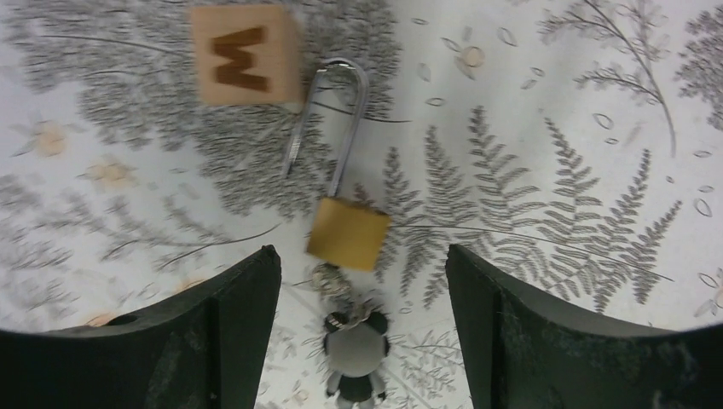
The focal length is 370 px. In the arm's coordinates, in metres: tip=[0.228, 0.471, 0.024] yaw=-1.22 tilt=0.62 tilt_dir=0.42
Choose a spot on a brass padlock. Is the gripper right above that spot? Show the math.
Brass padlock: pixel (348, 233)
Spot straight below the gripper: (363, 250)
Error right in the picture ≈ -0.007 m
Error up in the picture ≈ 0.008 m
Picture right, in the arm's axes = (cos(yaw), sin(yaw)) = (cos(-1.22), sin(-1.22)) = (0.344, -0.939)
Picture up, in the arm's axes = (-sin(yaw), cos(yaw)) = (0.939, 0.344)
Move = error right × picture right + error up × picture up = -0.007 × (0.344, -0.939) + 0.008 × (0.939, 0.344) = (0.005, 0.009) m
Goal = tip + move = (0.228, 0.471) + (0.005, 0.009) = (0.233, 0.480) m
Distance to move = √(0.005² + 0.009²) = 0.010 m
Lined up (within 0.02 m)? 0.010 < 0.02, so yes
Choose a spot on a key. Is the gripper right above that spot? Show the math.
Key: pixel (355, 362)
Spot straight below the gripper: (363, 250)
Error right in the picture ≈ -0.005 m
Error up in the picture ≈ -0.054 m
Picture right, in the arm's axes = (cos(yaw), sin(yaw)) = (cos(-1.22), sin(-1.22)) = (0.344, -0.939)
Picture up, in the arm's axes = (-sin(yaw), cos(yaw)) = (0.939, 0.344)
Move = error right × picture right + error up × picture up = -0.005 × (0.344, -0.939) + (-0.054) × (0.939, 0.344) = (-0.052, -0.014) m
Goal = tip + move = (0.228, 0.471) + (-0.052, -0.014) = (0.176, 0.457) m
Distance to move = √((-0.052)² + (-0.014)²) = 0.054 m
Lined up (within 0.02 m)? 0.054 ≥ 0.02, so no
